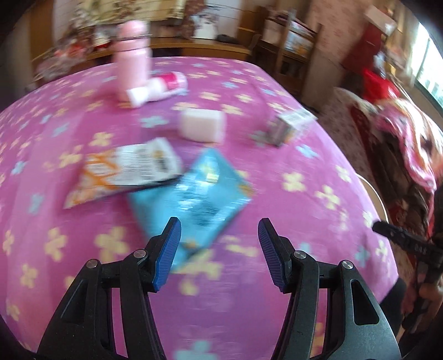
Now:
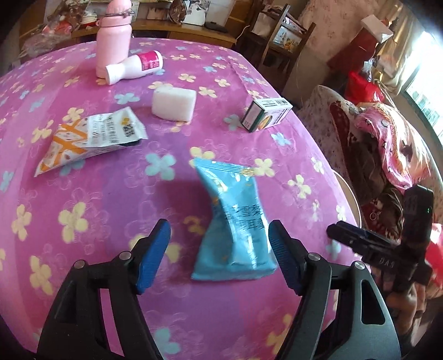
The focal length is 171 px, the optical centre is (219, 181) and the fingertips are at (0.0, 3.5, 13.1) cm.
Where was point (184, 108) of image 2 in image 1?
[212, 130]
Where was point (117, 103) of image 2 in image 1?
[145, 127]
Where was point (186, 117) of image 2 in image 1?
[215, 138]
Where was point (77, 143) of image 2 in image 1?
[109, 179]
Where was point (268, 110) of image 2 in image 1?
[293, 124]
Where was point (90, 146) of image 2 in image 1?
[125, 183]
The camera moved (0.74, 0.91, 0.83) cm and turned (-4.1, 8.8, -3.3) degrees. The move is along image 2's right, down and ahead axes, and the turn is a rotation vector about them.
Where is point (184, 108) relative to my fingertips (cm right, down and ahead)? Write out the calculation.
In image 1: (212, 130)
Lens distortion: small
With the camera's turn undone = (212, 130) rotated by (4.1, -8.8, 3.3) degrees = (188, 114)
Parallax in y = 114 - 108 = 6 px, too small to triangulate
Depth ~ 21.2 cm
Right of the camera ~ -4.7 cm
Down from the camera ~ -9.8 cm
From the fingertips = (right, down, depth) - fingertips = (-4.7, -9.8, 21.2) - (0.0, 3.5, 13.1) = (-4.7, -13.3, 8.1) cm
Is that point where the fingertips would close? no
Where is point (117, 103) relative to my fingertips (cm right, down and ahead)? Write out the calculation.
In image 1: (145, 127)
Lens distortion: too large to triangulate
Depth ~ 20.9 cm
Right of the camera ~ -15.6 cm
Down from the camera ~ -11.9 cm
From the fingertips = (right, down, depth) - fingertips = (-15.6, -11.9, 20.9) - (0.0, 3.5, 13.1) = (-15.6, -15.4, 7.8) cm
Is that point where the fingertips would close? no
